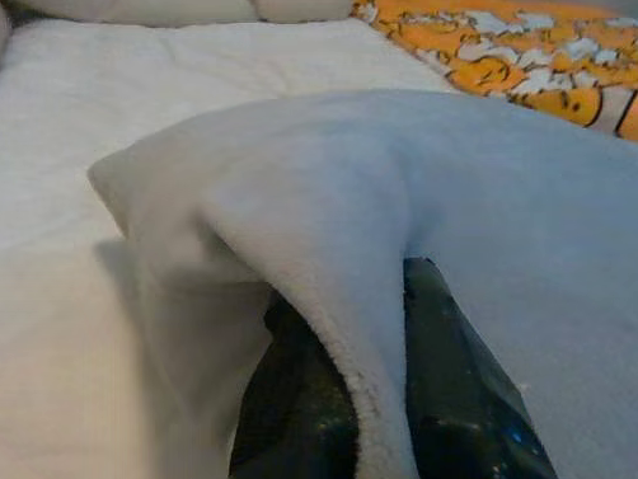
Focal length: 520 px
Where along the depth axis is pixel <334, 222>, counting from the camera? 0.071 m
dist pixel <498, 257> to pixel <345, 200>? 0.050 m
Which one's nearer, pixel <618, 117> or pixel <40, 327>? pixel <40, 327>
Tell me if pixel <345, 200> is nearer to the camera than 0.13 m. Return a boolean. true
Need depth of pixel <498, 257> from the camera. 0.112 m
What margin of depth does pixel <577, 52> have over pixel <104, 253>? 0.624 m
